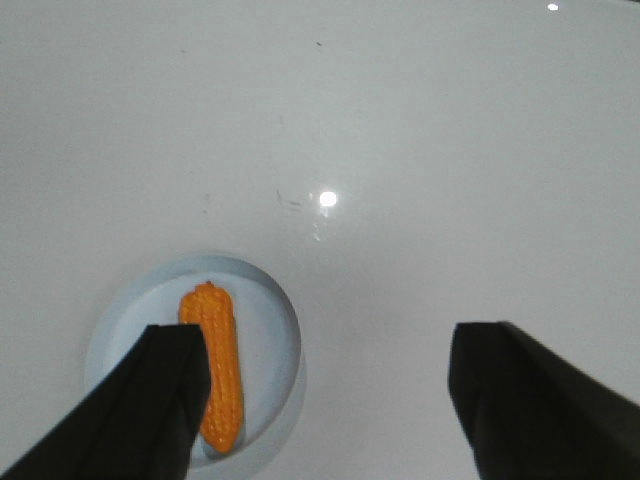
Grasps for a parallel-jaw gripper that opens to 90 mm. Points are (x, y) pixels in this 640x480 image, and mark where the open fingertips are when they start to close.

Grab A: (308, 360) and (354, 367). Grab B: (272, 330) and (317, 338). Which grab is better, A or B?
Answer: B

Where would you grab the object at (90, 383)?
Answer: [[184, 298], [195, 240]]

